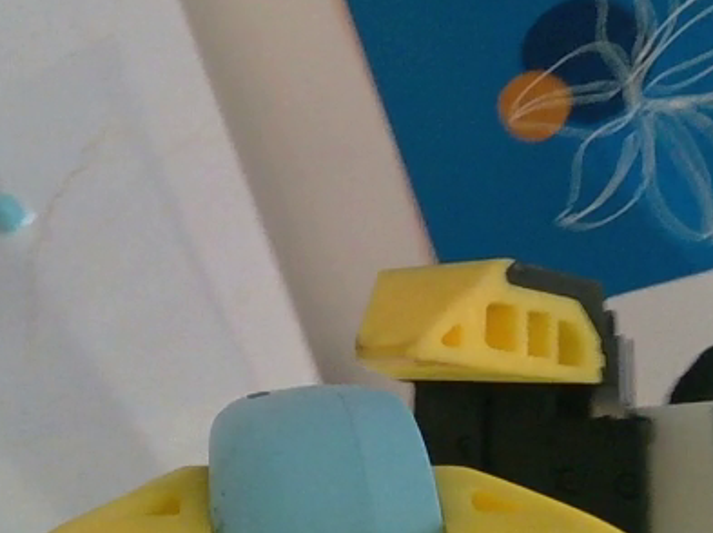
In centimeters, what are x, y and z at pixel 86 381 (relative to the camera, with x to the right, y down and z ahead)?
(-15.2, 6.5, 39.4)

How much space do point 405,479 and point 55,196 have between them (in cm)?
38.3

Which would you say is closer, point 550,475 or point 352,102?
point 550,475

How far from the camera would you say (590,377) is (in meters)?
0.179

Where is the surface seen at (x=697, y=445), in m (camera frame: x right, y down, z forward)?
(0.091, 0.048, 0.195)

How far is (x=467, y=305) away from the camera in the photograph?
0.156 meters

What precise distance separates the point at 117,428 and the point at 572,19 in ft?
1.648

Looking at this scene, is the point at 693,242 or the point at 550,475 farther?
the point at 693,242

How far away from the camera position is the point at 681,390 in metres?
0.260

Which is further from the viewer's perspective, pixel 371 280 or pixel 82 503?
pixel 371 280

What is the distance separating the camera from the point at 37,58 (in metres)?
0.432

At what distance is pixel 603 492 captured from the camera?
192 mm

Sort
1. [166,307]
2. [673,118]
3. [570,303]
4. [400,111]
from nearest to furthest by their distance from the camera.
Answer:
[570,303] → [166,307] → [673,118] → [400,111]

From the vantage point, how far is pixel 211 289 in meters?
0.547

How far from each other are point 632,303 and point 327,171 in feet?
1.029

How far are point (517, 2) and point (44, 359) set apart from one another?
1.629 ft

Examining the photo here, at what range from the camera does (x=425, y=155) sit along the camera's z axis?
0.685 meters

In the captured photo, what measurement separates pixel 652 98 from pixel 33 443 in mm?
552

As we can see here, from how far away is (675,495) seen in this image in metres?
0.196

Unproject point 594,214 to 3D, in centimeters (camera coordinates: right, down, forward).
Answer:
(21.6, -4.7, 65.9)

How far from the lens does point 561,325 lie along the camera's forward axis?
0.179 m

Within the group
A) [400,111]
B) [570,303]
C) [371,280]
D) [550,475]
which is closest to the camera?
[570,303]

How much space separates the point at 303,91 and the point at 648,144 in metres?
0.322
